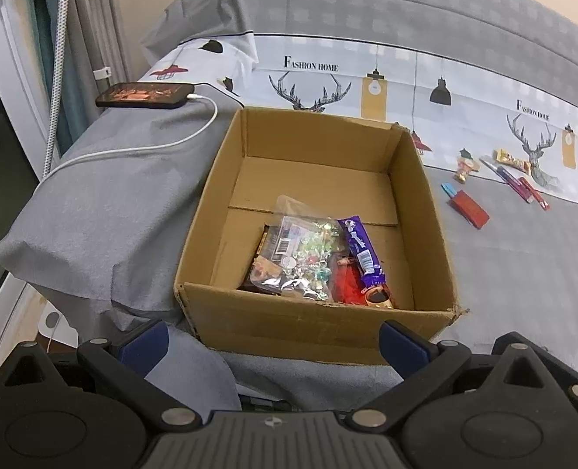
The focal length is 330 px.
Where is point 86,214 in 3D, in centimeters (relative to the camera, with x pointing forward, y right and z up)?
(29.6, -21.3, 2.2)

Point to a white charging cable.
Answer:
(155, 147)

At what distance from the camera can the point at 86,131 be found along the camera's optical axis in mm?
390

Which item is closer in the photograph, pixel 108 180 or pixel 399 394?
pixel 399 394

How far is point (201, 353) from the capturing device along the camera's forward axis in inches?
13.70

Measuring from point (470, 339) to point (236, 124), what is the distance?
0.47m

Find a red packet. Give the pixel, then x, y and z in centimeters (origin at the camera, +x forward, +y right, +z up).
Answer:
(343, 286), at (39.7, 6.8, -6.4)

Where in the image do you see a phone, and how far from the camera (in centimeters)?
[145,96], 43.8 centimeters

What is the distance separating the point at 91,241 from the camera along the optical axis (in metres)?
0.28

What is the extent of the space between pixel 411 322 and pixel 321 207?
255mm

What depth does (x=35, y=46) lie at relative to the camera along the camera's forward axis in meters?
0.60

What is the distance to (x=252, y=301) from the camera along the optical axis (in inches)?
11.18

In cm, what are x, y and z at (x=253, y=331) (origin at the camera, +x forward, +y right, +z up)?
(32.5, -3.7, -10.1)

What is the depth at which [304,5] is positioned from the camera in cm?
61.3

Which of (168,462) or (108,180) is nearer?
(168,462)

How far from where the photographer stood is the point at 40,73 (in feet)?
2.20

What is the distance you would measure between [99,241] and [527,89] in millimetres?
971

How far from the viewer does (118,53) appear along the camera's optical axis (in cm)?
83.3

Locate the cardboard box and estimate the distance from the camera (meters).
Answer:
[319, 323], 0.303 meters

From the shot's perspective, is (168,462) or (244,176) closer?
(168,462)

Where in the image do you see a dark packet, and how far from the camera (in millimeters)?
(253, 276), 385 millimeters

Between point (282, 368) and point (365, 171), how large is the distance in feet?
1.20

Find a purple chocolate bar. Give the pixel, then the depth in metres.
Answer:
(361,249), 0.410 metres
